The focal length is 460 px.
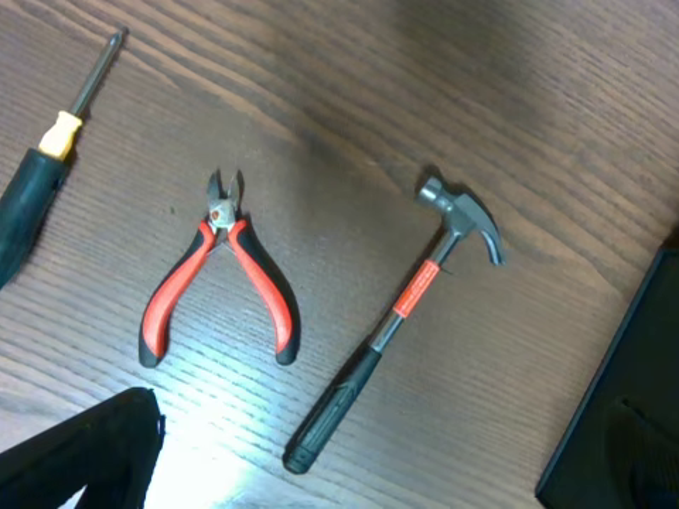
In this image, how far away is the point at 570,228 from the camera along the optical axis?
10.90 inches

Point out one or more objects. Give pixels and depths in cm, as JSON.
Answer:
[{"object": "hammer", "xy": [396, 320], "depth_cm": 26.2}, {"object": "dark-handled screwdriver", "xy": [21, 212], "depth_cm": 24.1}, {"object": "table", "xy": [382, 481], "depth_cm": 27.1}]

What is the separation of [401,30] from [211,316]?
19.7cm

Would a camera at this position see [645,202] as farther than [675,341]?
Yes

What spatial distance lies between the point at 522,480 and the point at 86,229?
0.965 ft

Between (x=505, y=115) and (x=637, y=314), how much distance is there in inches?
5.97

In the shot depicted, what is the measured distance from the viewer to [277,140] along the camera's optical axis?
10.35 inches

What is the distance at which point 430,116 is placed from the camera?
269 millimetres

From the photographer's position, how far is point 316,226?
0.266 meters

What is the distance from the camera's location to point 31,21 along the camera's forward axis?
0.830 feet

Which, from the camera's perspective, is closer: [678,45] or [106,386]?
[106,386]

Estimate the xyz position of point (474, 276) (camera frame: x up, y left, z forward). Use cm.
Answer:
(-1.3, -8.2, 27.3)

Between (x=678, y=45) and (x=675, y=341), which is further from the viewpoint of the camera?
(x=678, y=45)

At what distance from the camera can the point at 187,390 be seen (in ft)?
0.859

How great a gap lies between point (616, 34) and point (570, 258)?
0.147m

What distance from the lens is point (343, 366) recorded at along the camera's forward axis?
0.879 ft

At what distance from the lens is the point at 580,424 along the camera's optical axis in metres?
0.276

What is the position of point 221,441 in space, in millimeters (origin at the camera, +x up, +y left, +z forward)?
(-105, 66, 263)
